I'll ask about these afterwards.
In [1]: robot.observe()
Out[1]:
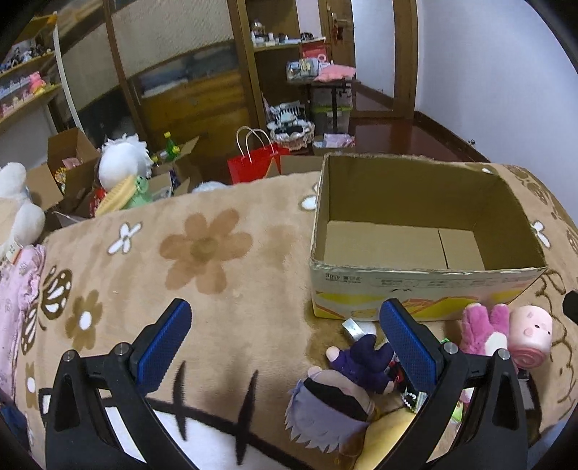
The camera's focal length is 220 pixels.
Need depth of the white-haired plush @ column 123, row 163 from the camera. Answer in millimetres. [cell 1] About 624 mm
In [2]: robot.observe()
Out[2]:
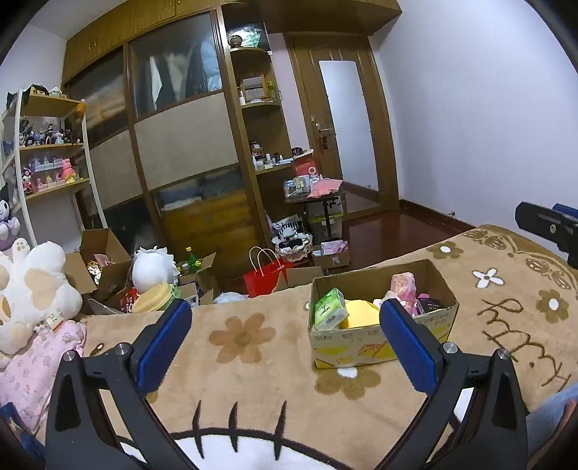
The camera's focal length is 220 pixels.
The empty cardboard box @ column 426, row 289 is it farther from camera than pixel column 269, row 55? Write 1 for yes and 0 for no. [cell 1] 0
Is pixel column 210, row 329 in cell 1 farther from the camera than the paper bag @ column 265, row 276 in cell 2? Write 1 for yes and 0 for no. 0
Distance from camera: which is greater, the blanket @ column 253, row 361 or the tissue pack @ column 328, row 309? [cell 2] The blanket
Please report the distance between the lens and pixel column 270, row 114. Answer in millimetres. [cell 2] About 1450 mm
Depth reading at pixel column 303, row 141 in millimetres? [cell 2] About 1876 mm
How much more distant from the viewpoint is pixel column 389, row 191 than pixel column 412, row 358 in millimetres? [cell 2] About 2120 mm
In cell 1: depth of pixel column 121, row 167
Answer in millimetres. About 620 mm
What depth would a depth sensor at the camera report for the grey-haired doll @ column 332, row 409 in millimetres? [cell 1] About 130 mm
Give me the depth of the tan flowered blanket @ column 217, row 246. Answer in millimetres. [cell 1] About 314 mm
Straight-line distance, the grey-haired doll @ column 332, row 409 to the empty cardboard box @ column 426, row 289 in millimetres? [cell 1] About 117 mm
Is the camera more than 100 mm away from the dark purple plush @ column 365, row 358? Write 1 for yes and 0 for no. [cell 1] 1
